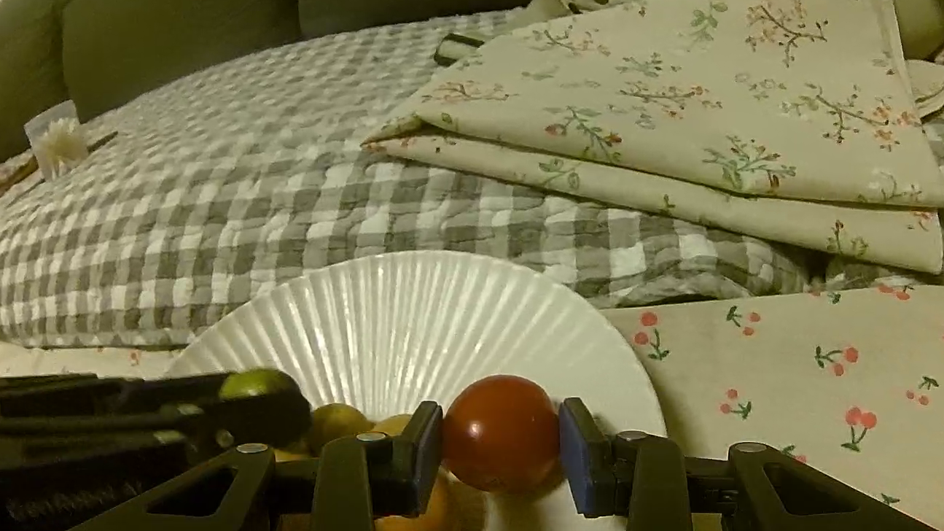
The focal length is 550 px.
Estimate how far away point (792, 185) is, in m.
0.217
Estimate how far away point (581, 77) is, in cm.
31.1
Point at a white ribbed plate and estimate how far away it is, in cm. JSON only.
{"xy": [381, 335], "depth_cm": 22.8}
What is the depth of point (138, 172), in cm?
34.5
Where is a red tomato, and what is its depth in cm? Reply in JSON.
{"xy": [502, 424], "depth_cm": 13.6}
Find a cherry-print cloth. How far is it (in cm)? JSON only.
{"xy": [923, 397], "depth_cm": 15.3}
